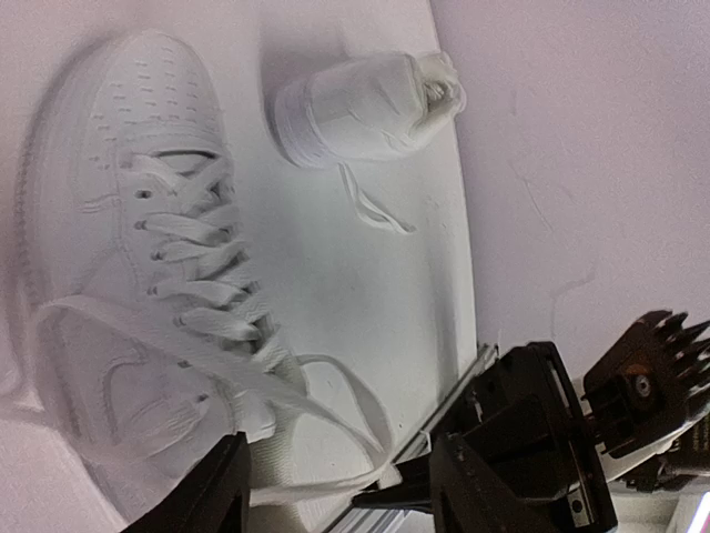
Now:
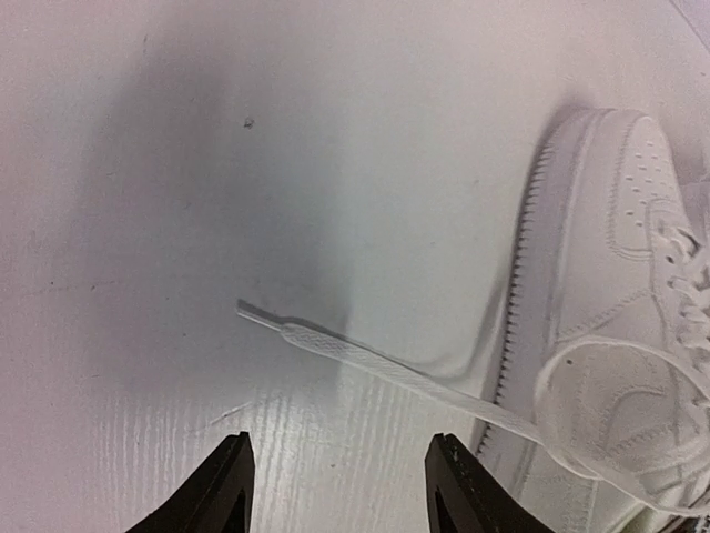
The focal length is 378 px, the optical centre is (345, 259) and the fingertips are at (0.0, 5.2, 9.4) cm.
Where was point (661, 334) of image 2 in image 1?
[131, 289]
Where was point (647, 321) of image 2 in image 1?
[116, 276]
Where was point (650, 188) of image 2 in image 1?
[127, 117]
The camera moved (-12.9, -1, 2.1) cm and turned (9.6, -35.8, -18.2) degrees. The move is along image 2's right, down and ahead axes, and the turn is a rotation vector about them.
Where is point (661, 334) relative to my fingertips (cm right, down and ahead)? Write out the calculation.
Same point in image 1: (131, 289)
Lens distortion: too large to triangulate
Estimated depth ≈ 11.7 cm
Right of the camera ≈ 13.2 cm
Down from the camera ≈ 3.1 cm
Offset = (right, down, depth) - fingertips = (13.2, 3.1, 11.7) - (0.0, 5.2, 9.4) = (13.2, -2.1, 2.3) cm
Between the fingers? no
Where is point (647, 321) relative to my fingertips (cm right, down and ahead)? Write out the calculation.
Same point in image 1: (116, 276)
Lens distortion: too large to triangulate
Estimated depth ≈ 12.3 cm
Right of the camera ≈ 12.8 cm
Down from the camera ≈ 2.6 cm
Offset = (right, down, depth) - fingertips = (12.8, 2.6, 12.3) - (0.0, 5.2, 9.4) = (12.8, -2.6, 2.9) cm
Between the fingers? no
